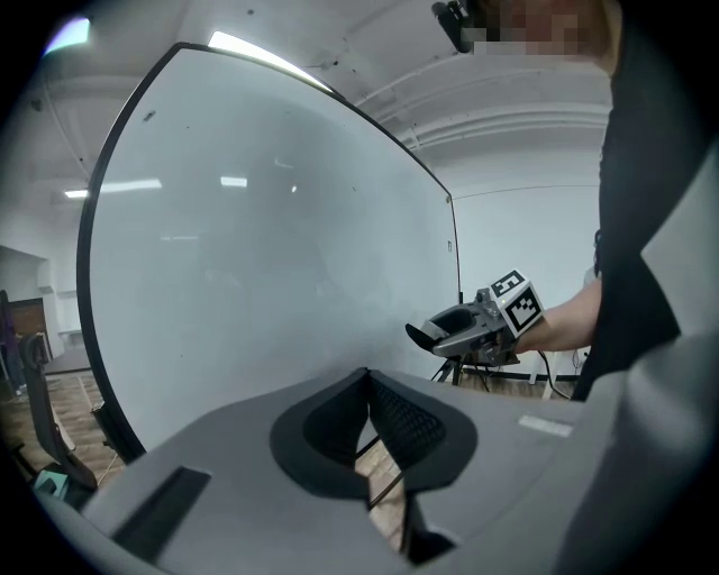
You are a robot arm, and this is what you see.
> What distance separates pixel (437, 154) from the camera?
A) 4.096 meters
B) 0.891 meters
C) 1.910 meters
C
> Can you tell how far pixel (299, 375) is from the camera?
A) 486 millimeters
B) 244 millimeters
B
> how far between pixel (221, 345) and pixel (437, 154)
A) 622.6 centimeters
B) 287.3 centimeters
B
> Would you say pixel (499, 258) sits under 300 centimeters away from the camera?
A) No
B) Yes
B
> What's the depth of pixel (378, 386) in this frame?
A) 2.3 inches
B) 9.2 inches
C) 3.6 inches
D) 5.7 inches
C
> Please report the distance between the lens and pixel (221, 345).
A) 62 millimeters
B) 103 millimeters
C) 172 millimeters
C
